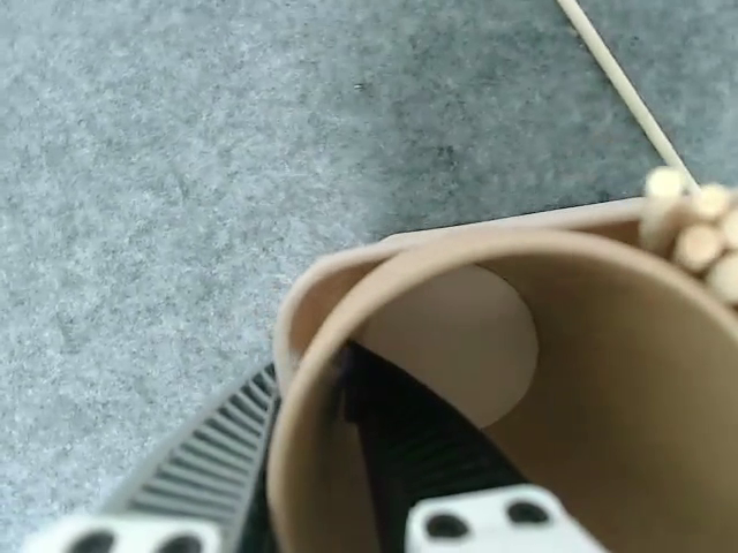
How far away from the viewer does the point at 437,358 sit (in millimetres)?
205

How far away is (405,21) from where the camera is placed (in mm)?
227

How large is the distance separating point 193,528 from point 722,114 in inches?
10.45

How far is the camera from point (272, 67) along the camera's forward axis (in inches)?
9.20

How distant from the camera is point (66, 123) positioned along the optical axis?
0.243 m

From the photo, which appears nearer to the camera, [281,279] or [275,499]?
[275,499]

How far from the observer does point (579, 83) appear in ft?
0.752

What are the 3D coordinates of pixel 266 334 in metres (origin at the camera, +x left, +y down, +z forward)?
(0.050, 0.029, 0.259)

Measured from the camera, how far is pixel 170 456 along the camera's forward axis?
0.300 ft

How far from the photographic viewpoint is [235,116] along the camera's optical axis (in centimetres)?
23.9

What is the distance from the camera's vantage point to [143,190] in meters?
0.248

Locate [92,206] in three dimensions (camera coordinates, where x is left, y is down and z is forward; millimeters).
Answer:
(131, -33, 251)

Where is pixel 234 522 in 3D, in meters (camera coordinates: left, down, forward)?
(0.020, 0.037, 0.078)

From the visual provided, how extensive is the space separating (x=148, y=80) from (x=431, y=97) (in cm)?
12.9

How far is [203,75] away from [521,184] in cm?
15.2

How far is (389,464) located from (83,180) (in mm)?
222

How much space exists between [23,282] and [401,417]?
237mm

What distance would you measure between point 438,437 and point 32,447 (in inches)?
10.72

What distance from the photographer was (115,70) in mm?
237

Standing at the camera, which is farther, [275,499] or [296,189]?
[296,189]
